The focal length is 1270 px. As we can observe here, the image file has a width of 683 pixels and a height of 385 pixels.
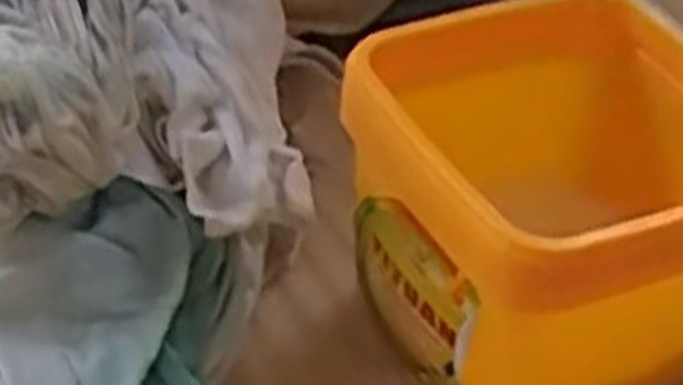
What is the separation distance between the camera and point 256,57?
0.48 metres

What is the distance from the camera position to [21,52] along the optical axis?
0.40 meters

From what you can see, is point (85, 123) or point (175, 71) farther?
point (175, 71)

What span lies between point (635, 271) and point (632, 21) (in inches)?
4.36

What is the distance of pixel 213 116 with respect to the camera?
0.45m

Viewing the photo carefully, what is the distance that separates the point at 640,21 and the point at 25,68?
0.709 feet

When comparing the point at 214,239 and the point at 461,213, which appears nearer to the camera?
the point at 461,213

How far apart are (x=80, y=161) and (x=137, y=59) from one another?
0.06m

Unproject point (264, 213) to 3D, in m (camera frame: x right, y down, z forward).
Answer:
(-0.027, 0.007, 0.439)

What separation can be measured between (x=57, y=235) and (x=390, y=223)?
0.11 m

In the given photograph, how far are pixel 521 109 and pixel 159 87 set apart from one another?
130 millimetres

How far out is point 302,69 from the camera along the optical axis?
1.712ft

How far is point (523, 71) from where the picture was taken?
0.46 meters

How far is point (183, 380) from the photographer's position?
0.40 metres

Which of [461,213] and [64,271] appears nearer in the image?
[461,213]

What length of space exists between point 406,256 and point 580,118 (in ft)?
0.31

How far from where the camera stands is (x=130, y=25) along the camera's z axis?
1.451 feet

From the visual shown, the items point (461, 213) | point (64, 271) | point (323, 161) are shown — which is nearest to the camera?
point (461, 213)

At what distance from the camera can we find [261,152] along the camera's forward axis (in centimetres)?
44.0

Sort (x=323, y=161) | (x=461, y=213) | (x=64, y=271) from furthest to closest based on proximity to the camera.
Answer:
(x=323, y=161) → (x=64, y=271) → (x=461, y=213)

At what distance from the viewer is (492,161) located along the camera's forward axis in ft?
1.55

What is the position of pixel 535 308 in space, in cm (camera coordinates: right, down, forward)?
(5.7, 3.4, 38.0)

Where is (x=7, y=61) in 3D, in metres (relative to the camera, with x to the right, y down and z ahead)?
(-0.104, -0.041, 0.393)
